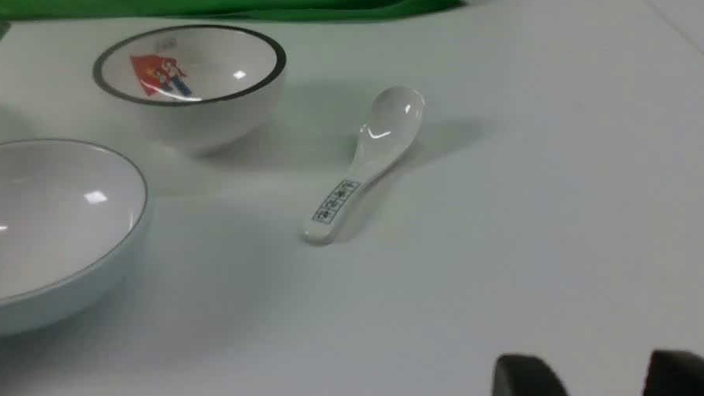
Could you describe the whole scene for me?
Two bowls and a spoon are laid out on a plain white surface, with something green and fabric-like along the top edge. One bowl has a dark rim and a colourful picture inside, and the other is partly cut off at the left. Two dark gripper tips poke in at the bottom right.

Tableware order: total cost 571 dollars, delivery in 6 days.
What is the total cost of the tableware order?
The total cost is 571 dollars.

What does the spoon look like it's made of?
Glossy white ceramic or plastic

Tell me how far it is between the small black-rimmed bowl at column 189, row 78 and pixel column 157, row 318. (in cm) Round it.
19 cm

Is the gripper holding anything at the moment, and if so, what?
Nothing; it's empty

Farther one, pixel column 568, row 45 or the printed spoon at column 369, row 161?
pixel column 568, row 45

